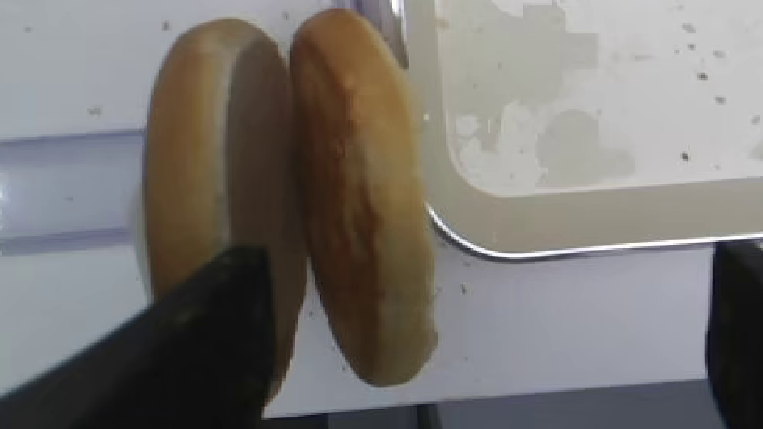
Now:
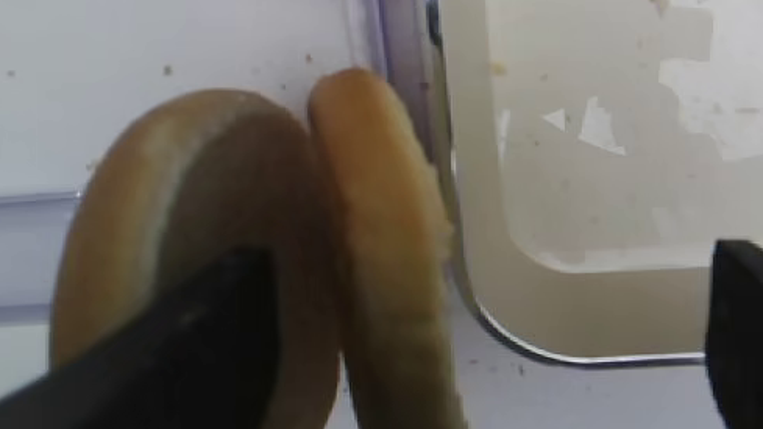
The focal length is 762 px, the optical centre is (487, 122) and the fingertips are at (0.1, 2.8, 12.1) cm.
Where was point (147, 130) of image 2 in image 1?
[198, 37]
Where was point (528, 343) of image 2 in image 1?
[473, 244]
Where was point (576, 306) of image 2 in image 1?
[510, 220]
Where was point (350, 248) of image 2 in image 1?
[350, 122]
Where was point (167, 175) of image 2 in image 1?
[223, 67]
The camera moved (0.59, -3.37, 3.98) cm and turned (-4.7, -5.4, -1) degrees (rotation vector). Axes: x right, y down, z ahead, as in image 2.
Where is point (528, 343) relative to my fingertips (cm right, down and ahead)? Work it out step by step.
Match in image 1: (473, 244)
Lens distortion: small
With the camera's turn undone = (473, 244) rotated by (4.7, 5.4, 1) degrees = (543, 181)
Disparity in y = 181 − 343 = -162 px
Pixels from centre = 181 − 122 = 59 px
Depth = (focal length × move down − pixels from centre × move ahead) ÷ disparity = (762 × (-3.37) − 59 × 3.98) ÷ (-162) = (-2567.94 − 234.82) ÷ (-162) = -2802.76 ÷ (-162) = 17.3 cm
Right of the camera = (x − centre x) × depth ÷ focal length = (528 − 487) × 17.3 ÷ 762 = 0.9 cm
Down from the camera = (y − centre y) × depth ÷ focal length = (343 − 122) × 17.3 ÷ 762 = 5.0 cm
From the fingertips = (right, down, depth) − fingertips = (0.9, 5.0, 17.3) − (0.1, 2.8, 12.1) = (0.8, 2.2, 5.2) cm
Would closing now pinch that exact spot? no
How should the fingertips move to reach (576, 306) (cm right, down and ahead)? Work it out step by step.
Match in image 1: (510, 220)
Lens distortion: small
With the camera's turn undone = (510, 220) rotated by (4.7, 5.4, 1) degrees = (581, 158)
Disparity in y = 158 − 306 = -148 px
Pixels from centre = 158 − 122 = 36 px
Depth = (focal length × move down − pixels from centre × move ahead) ÷ disparity = (762 × (-3.37) − 36 × 3.98) ÷ (-148) = (-2567.94 − 143.28) ÷ (-148) = -2711.22 ÷ (-148) = 18.3 cm
Right of the camera = (x − centre x) × depth ÷ focal length = (576 − 487) × 18.3 ÷ 762 = 2.1 cm
Down from the camera = (y − centre y) × depth ÷ focal length = (306 − 122) × 18.3 ÷ 762 = 4.4 cm
From the fingertips = (right, down, depth) − fingertips = (2.1, 4.4, 18.3) − (0.1, 2.8, 12.1) = (2.0, 1.6, 6.2) cm
Would closing now pinch that exact spot? no
